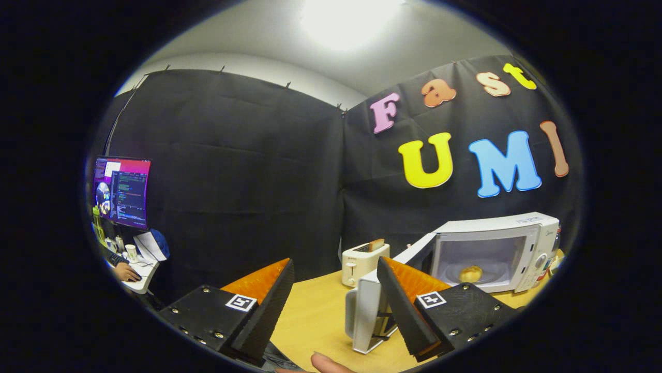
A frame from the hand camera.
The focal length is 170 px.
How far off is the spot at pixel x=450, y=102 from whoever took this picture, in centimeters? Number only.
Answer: 61.8
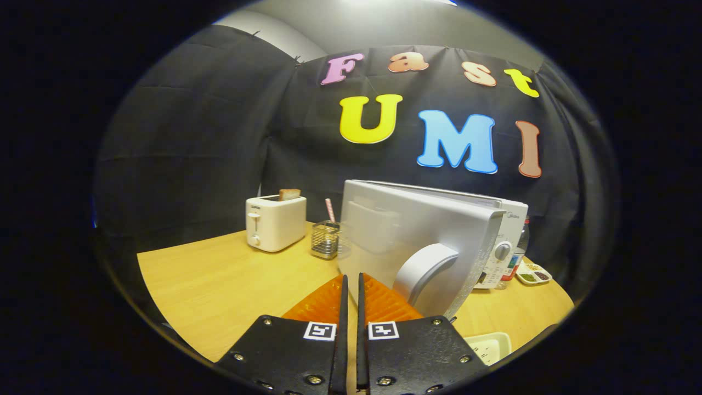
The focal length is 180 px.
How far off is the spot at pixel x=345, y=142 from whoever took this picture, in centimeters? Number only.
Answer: 76.8
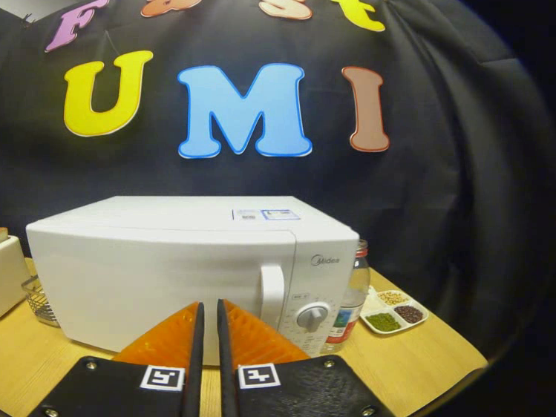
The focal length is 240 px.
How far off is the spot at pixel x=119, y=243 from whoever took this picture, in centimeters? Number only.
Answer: 18.9
